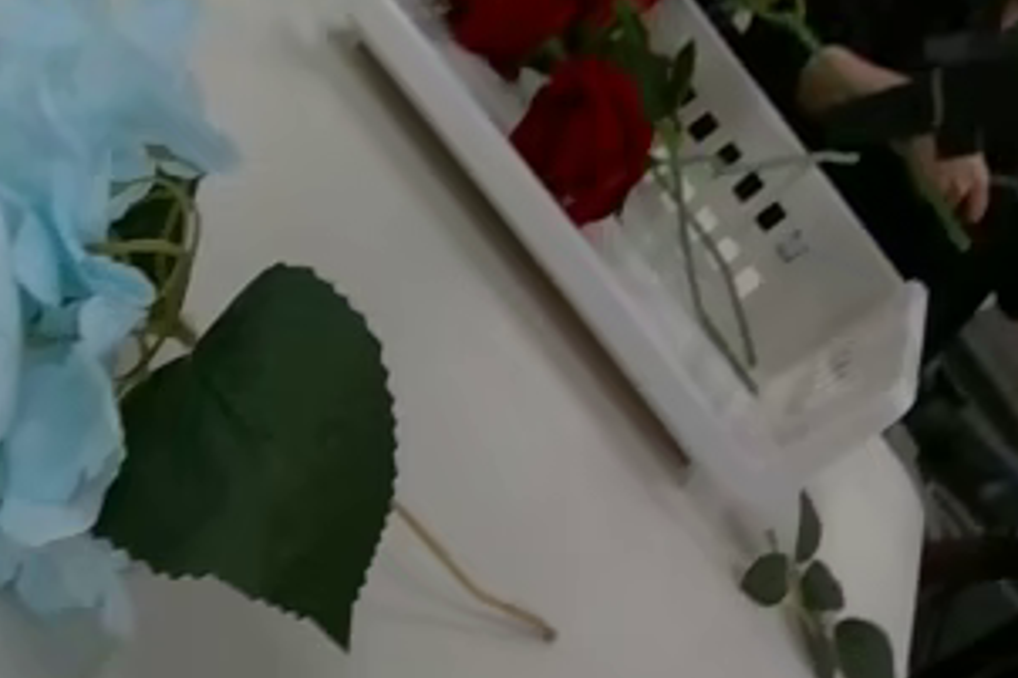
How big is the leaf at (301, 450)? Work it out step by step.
Actual size ≈ 6.7 cm
Edges: (130, 396), (394, 480)
Apparent size = √((394 − 130)² + (480 − 396)²) = 277 px
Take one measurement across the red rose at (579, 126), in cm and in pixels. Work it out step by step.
Actual size ≈ 6.9 cm
Edges: (541, 88), (634, 181)
Apparent size = √((634 − 541)² + (181 − 88)²) = 132 px
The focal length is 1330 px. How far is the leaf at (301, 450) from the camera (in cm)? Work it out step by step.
Depth = focal length × actual size ÷ apparent size = 1330 × 6.7 ÷ 277 = 32.2 cm
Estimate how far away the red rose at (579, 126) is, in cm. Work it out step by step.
Depth = focal length × actual size ÷ apparent size = 1330 × 6.9 ÷ 132 = 69.5 cm
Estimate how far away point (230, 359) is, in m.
0.32
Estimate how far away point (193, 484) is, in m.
0.29
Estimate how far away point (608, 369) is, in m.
0.72
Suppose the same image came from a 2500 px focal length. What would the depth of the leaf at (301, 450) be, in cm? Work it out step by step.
Depth = focal length × actual size ÷ apparent size = 2500 × 6.7 ÷ 277 = 60.5 cm
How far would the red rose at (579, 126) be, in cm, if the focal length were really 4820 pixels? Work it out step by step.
Depth = focal length × actual size ÷ apparent size = 4820 × 6.9 ÷ 132 = 252.0 cm
